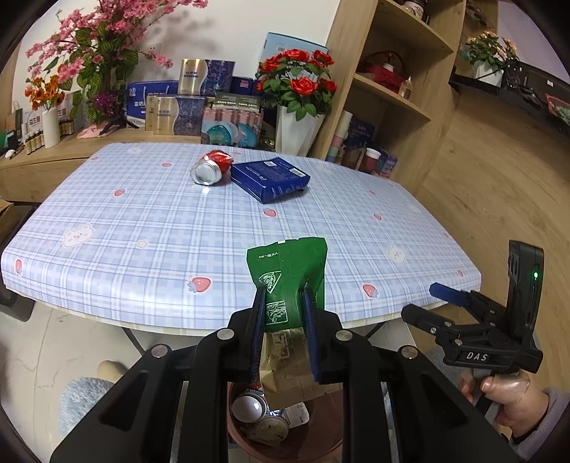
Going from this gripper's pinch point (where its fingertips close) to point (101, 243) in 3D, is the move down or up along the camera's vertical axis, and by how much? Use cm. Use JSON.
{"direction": "up", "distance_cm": 2.5}

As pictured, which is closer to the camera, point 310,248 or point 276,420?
point 310,248

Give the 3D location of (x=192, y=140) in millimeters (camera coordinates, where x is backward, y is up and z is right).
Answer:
(-727, 366, -346)

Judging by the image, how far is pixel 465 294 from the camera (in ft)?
0.633

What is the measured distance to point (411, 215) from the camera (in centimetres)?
63.1

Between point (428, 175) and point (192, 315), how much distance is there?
3.500 ft

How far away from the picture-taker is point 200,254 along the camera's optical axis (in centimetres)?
30.1

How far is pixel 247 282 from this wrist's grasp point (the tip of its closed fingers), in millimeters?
164

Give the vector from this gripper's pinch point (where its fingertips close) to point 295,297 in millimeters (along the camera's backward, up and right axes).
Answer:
(9, 0, 7)

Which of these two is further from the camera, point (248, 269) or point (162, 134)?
point (162, 134)

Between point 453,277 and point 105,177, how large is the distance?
0.893m

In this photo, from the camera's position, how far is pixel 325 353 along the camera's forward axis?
6.9 cm

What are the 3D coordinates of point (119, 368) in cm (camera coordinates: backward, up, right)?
(-42.8, -39.6, -49.3)

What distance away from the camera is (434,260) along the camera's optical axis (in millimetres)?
459

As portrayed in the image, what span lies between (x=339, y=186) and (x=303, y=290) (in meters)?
0.558

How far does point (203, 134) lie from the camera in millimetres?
644

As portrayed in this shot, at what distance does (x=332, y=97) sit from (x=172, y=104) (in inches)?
23.92

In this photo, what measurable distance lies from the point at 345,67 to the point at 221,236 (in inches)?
27.72

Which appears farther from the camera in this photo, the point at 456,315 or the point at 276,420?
the point at 456,315

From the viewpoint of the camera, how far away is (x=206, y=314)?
9.56 inches

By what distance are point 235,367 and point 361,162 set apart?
0.946 m

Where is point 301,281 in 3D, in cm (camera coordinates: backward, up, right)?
(-12.9, -2.7, 1.1)

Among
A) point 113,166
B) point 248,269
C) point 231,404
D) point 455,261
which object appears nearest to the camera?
point 248,269

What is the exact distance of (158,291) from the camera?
23.5 centimetres

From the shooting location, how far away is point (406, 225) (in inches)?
21.92

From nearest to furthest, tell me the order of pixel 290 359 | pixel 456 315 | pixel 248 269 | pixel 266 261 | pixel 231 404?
pixel 290 359
pixel 266 261
pixel 248 269
pixel 231 404
pixel 456 315

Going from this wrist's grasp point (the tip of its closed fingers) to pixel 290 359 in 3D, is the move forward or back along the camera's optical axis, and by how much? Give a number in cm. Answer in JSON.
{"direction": "back", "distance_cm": 2.8}
